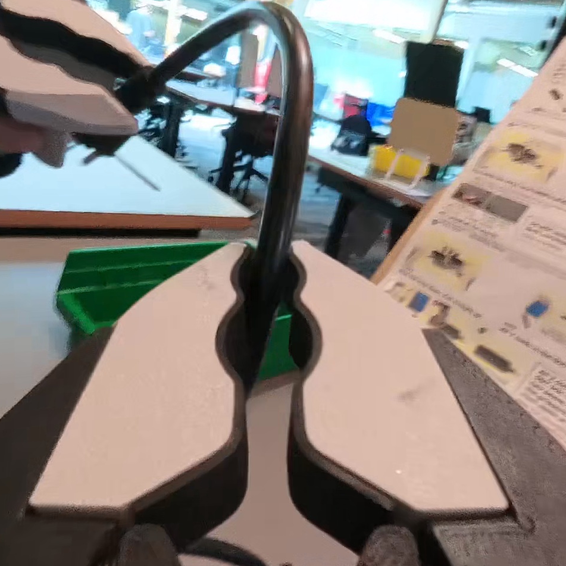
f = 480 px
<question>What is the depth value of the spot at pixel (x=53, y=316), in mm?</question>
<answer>I'd say 607 mm.</answer>
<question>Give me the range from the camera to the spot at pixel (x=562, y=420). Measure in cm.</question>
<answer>The depth is 42.6 cm.</answer>
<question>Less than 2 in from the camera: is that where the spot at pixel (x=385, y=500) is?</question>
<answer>No</answer>
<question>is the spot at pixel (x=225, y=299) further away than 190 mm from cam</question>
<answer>No</answer>
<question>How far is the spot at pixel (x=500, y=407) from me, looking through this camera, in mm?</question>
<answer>I'd estimate 80 mm.</answer>
